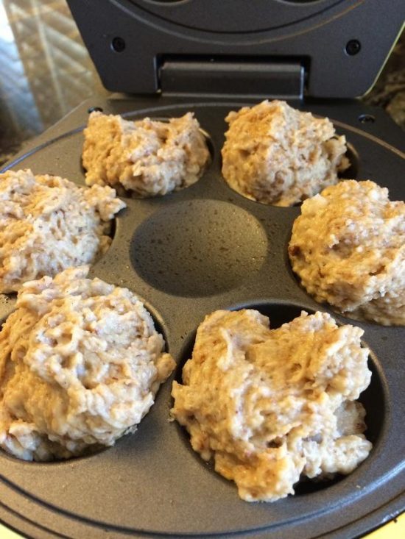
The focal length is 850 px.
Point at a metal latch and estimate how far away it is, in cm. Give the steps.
Position in the image: (233, 79)
Endpoints: (159, 77), (303, 80)
Size in pixels = √((303 - 159)² + (80 - 77)²) = 144 px
True size ≈ 6.4 cm
Distance from the camera = focal length × true size / size in pixels = 850 × 6.4 / 144 = 37.8 cm
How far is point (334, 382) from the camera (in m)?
0.27
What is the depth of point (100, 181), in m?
0.35
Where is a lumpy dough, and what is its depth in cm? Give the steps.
Position in the image: (275, 399)
Endpoints: (174, 382), (363, 418)
Size in pixels = √((363 - 174)² + (418 - 382)²) = 192 px
True size ≈ 6.1 cm
Distance from the camera = focal length × true size / size in pixels = 850 × 6.1 / 192 = 27.0 cm
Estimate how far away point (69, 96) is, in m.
0.43
